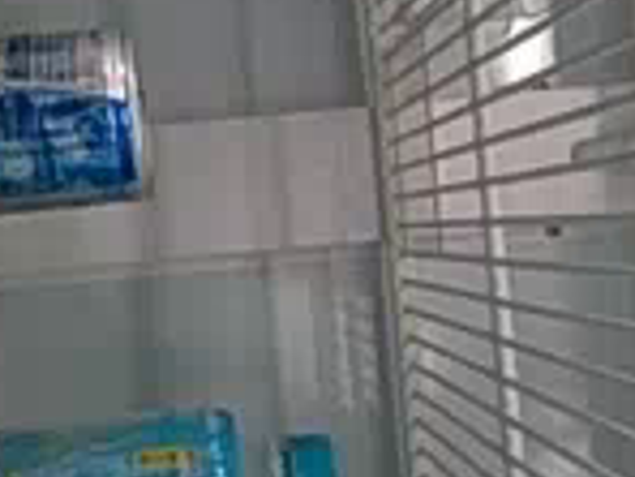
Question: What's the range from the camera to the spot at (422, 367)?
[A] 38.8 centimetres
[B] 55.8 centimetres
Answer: B

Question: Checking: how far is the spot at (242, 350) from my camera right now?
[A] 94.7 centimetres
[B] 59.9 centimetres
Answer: B

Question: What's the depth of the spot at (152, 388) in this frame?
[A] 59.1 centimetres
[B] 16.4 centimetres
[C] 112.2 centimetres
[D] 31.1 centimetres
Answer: A

